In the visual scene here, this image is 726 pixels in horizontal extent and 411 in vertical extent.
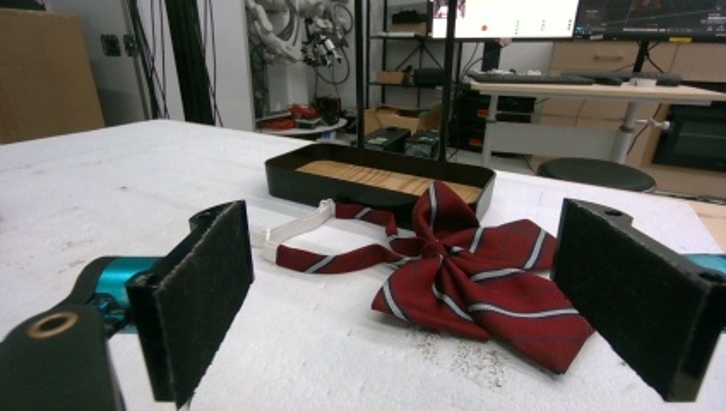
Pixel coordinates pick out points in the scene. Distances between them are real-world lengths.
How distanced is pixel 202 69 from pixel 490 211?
1.357 m

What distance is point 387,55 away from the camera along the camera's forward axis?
325.8cm

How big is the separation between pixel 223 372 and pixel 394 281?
9.2cm

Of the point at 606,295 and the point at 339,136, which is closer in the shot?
the point at 606,295

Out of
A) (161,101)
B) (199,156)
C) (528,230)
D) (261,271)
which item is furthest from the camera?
(161,101)

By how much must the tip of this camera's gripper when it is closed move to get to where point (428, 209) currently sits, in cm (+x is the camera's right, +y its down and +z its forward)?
(3.7, -0.3, 14.6)

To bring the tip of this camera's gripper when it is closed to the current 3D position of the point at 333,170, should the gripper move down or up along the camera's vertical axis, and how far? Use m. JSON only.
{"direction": "up", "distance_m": 0.042}

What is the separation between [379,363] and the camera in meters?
0.169

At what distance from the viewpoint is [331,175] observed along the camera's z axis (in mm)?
379

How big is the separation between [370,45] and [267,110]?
41.16 inches

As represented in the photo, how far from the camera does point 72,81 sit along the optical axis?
5.423 ft

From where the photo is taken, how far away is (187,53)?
1.311 meters

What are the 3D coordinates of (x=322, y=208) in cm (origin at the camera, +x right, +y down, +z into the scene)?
(-3.3, 0.3, 30.1)

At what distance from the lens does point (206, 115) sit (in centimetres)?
142.2

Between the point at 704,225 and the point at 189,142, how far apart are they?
586mm

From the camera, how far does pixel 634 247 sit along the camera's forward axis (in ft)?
0.240

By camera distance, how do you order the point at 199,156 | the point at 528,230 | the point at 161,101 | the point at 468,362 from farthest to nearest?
the point at 161,101, the point at 199,156, the point at 528,230, the point at 468,362

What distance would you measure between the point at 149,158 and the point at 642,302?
50.9 cm

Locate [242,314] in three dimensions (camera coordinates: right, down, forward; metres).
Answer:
(-0.065, 0.059, 0.199)

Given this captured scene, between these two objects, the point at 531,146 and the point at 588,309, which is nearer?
the point at 588,309

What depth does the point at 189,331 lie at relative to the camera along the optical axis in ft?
0.222

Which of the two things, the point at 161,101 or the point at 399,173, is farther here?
the point at 161,101

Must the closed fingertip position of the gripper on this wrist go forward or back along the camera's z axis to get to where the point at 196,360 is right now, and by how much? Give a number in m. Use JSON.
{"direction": "back", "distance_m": 0.042}

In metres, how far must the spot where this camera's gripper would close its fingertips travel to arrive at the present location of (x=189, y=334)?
0.063

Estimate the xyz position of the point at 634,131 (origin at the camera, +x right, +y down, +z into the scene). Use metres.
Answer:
(1.219, -0.330, 1.662)

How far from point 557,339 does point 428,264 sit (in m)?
0.073

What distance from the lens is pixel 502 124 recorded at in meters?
1.840
